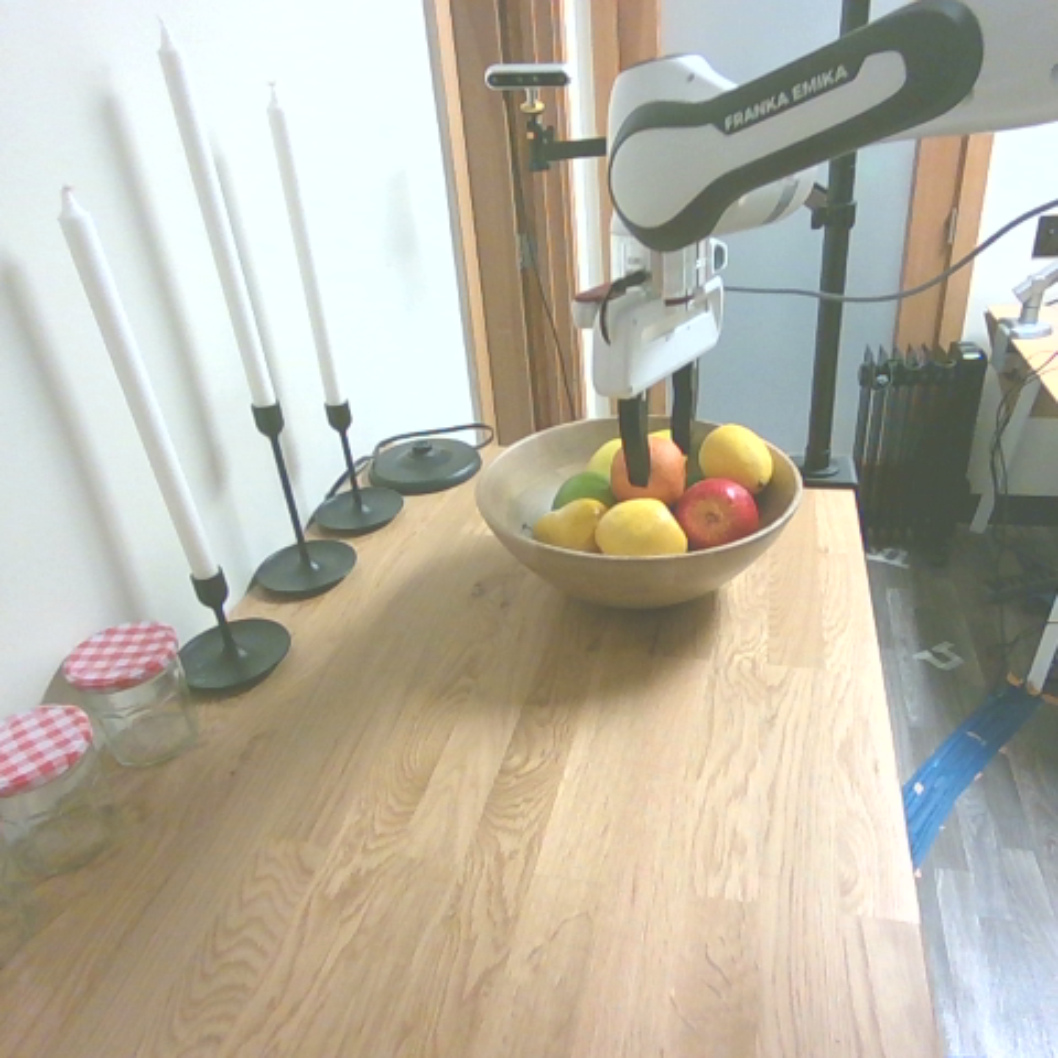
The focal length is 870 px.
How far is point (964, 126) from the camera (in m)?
0.511
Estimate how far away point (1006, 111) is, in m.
0.496
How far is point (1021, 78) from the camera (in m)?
0.478
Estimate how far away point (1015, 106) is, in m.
0.493
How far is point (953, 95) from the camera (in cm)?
48.3
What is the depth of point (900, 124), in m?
0.502
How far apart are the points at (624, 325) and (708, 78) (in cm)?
19.1
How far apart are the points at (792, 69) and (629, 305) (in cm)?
22.4
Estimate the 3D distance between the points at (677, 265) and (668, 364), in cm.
9.0
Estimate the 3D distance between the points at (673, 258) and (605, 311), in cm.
8.0
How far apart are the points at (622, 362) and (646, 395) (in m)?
0.067
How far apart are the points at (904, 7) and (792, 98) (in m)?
0.072
